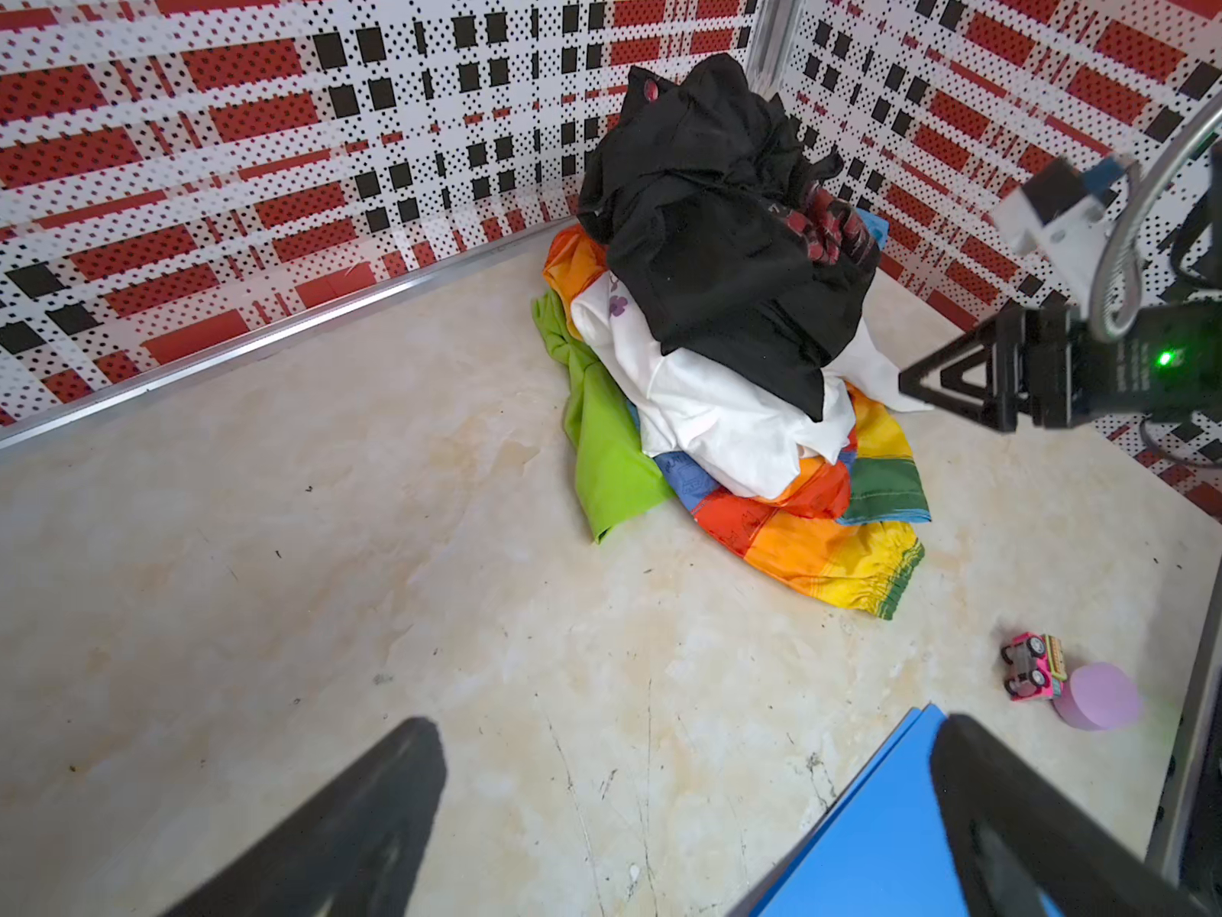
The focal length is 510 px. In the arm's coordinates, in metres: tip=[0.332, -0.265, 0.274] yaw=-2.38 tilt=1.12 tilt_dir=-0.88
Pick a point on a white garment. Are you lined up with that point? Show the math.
White garment: at (709, 415)
Spot straight below the gripper: (614, 835)
Gap right in the image ≈ 0.048 m
Gap up in the image ≈ 0.231 m
Image right, in the arm's axes = (cos(yaw), sin(yaw)) = (cos(-2.38), sin(-2.38)) = (-0.724, -0.690)
Image up, in the arm's axes = (-sin(yaw), cos(yaw)) = (0.690, -0.724)
Move = gap right × image right + gap up × image up = 0.048 × (-0.724, -0.690) + 0.231 × (0.690, -0.724) = (0.125, -0.200) m
Goal = tip + move = (0.332, -0.265) + (0.125, -0.200) = (0.457, -0.465) m
Length of the move = √(0.125² + (-0.200)²) = 0.236 m
Lined up (within 0.02 m)? 0.236 ≥ 0.02, so no
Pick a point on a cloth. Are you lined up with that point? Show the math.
Cloth: at (841, 549)
Spot straight below the gripper: (614, 835)
Gap right in the image ≈ 0.171 m
Gap up in the image ≈ 0.179 m
Image right, in the arm's axes = (cos(yaw), sin(yaw)) = (cos(-2.38), sin(-2.38)) = (-0.724, -0.690)
Image up, in the arm's axes = (-sin(yaw), cos(yaw)) = (0.690, -0.724)
Move = gap right × image right + gap up × image up = 0.171 × (-0.724, -0.690) + 0.179 × (0.690, -0.724) = (0.000, -0.248) m
Goal = tip + move = (0.332, -0.265) + (0.000, -0.248) = (0.332, -0.513) m
Length of the move = √(0.000² + (-0.248)²) = 0.248 m
Lined up (within 0.02 m)? 0.248 ≥ 0.02, so no
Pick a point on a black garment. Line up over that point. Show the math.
Black garment: at (699, 160)
Spot straight below the gripper: (614, 835)
Gap right in the image ≈ 0.022 m
Gap up in the image ≈ 0.332 m
Image right, in the arm's axes = (cos(yaw), sin(yaw)) = (cos(-2.38), sin(-2.38)) = (-0.724, -0.690)
Image up, in the arm's axes = (-sin(yaw), cos(yaw)) = (0.690, -0.724)
Move = gap right × image right + gap up × image up = 0.022 × (-0.724, -0.690) + 0.332 × (0.690, -0.724) = (0.213, -0.256) m
Goal = tip + move = (0.332, -0.265) + (0.213, -0.256) = (0.545, -0.521) m
Length of the move = √(0.213² + (-0.256)²) = 0.333 m
Lined up before moving (within 0.02 m)? 0.333 ≥ 0.02, so no
